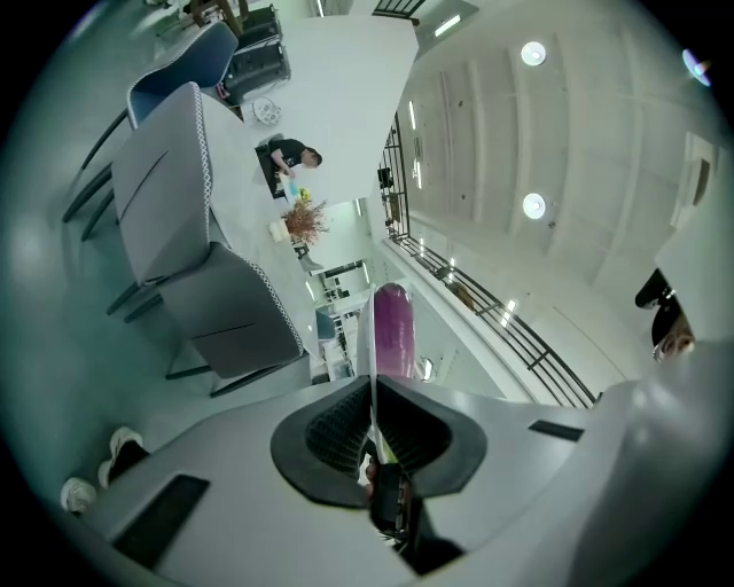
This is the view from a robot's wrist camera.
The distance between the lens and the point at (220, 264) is 0.326 m.
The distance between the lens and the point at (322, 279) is 6.828 m.
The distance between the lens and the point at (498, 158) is 3.756 m.
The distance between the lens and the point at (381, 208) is 5.005 m.
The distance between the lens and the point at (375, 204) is 4.898 m.
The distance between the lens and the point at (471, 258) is 5.886 m.
